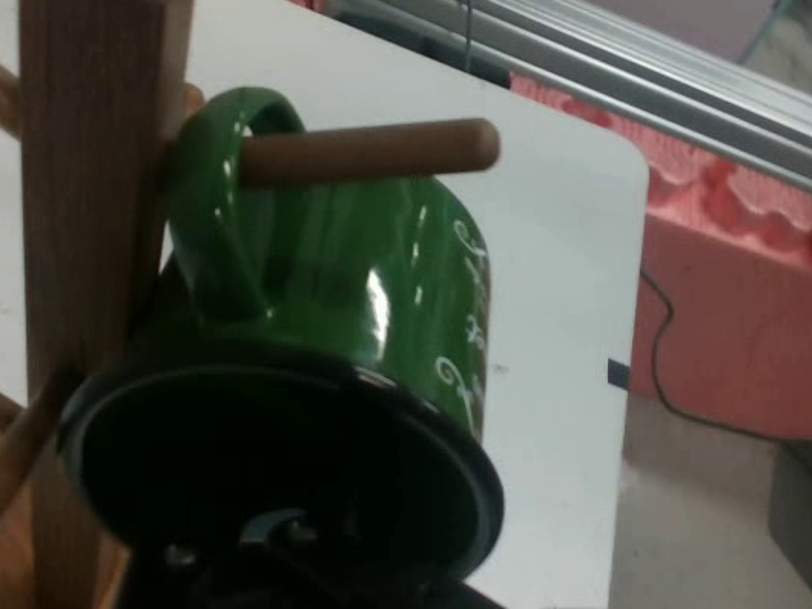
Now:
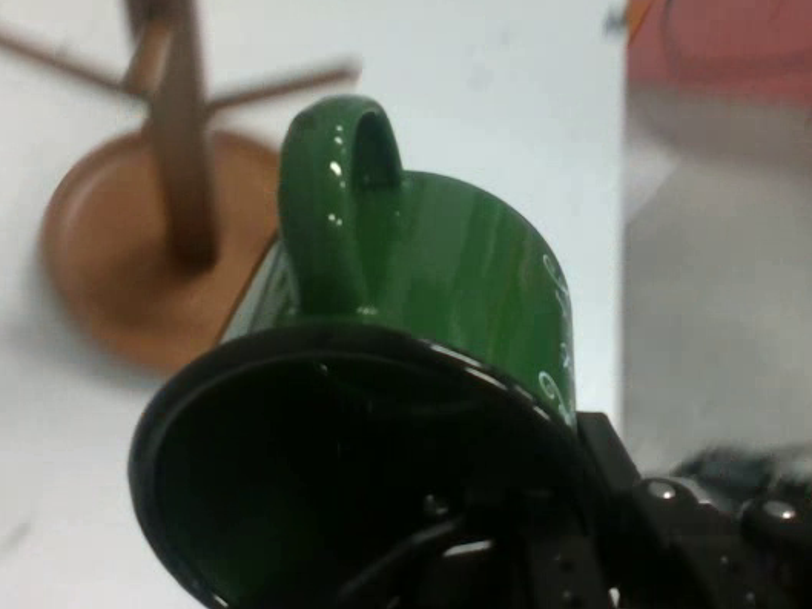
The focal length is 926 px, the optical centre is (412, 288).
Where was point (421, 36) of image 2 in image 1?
hidden
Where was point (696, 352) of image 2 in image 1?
out of view
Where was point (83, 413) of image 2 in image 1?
out of view
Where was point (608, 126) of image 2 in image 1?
[604, 493]
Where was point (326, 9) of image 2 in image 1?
hidden
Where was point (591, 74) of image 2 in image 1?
[590, 426]
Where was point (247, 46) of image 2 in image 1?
hidden
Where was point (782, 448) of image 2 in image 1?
out of view
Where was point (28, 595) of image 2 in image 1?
out of view
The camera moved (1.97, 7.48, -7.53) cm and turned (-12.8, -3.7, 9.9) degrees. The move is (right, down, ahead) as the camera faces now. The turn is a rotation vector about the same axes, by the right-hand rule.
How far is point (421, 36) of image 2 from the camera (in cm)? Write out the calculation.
In image 1: hidden, so can't triangulate
Estimated depth ≈ 57.0 cm
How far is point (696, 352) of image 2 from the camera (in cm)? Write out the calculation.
In image 1: out of view, so can't triangulate
Estimated depth ≈ 114.9 cm
